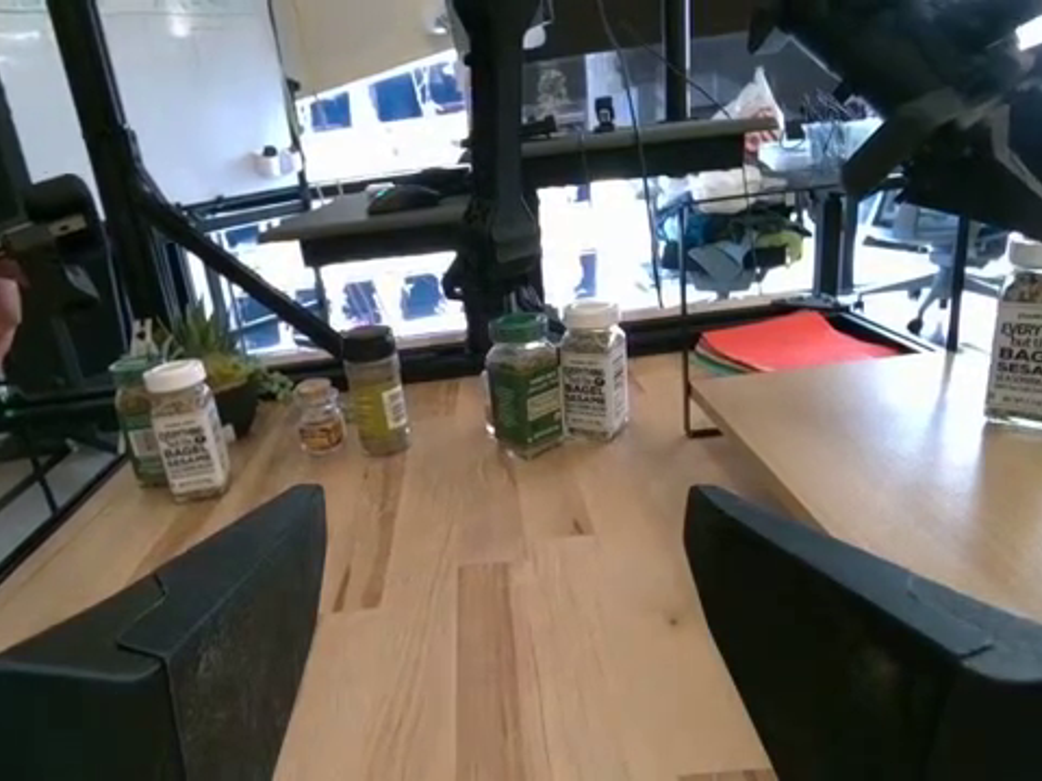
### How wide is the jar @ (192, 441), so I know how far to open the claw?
4.8 cm

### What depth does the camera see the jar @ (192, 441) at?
55.3 cm

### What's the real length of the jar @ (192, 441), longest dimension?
11.1 cm

